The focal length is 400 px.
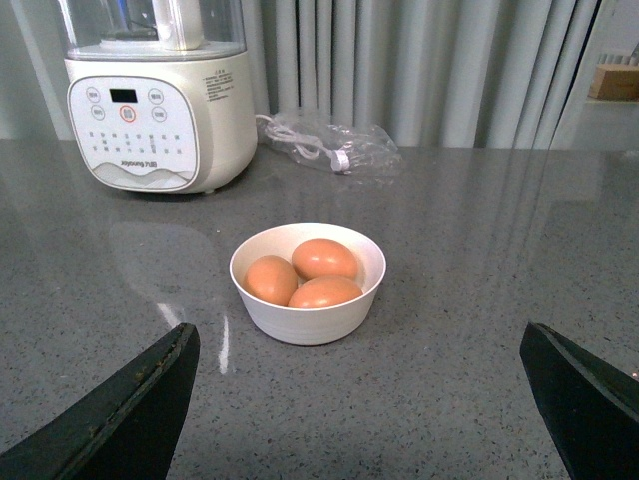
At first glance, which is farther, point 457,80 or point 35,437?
point 457,80

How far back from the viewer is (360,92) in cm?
67.7

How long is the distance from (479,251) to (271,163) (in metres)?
0.345

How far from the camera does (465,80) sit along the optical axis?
660 mm

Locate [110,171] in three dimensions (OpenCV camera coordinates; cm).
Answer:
(-25.2, -8.8, 47.4)

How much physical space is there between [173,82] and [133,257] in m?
0.188

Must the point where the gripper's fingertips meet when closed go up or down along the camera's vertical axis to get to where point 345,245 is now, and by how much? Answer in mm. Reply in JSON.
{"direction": "up", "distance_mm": 22}

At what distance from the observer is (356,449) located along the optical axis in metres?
0.224

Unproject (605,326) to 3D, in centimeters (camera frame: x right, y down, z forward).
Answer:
(22.6, 6.4, 31.1)

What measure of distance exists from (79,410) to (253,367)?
212 millimetres

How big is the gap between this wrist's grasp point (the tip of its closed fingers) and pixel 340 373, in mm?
182

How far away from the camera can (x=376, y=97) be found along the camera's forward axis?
2.258 feet

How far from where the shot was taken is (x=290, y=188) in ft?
1.763

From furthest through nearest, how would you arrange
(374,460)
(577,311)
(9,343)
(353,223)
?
(353,223), (577,311), (9,343), (374,460)

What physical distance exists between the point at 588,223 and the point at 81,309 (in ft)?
1.744

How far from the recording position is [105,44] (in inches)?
17.63

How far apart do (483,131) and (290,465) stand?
2.214ft

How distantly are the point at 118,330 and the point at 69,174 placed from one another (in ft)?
1.260

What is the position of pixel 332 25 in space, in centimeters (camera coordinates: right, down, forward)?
(2.0, -34.6, 62.2)

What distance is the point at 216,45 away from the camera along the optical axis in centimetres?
49.4

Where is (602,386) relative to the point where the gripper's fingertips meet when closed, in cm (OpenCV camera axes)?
(4.6, 0.4, -2.6)

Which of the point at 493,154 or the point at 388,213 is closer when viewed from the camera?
the point at 388,213

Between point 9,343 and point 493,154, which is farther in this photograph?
point 493,154

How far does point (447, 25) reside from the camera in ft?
2.073

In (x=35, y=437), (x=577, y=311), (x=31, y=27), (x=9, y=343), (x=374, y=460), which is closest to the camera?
(x=35, y=437)

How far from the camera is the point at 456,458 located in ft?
0.723

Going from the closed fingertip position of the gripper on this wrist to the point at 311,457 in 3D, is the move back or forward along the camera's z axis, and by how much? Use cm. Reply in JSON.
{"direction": "forward", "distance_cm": 12.0}
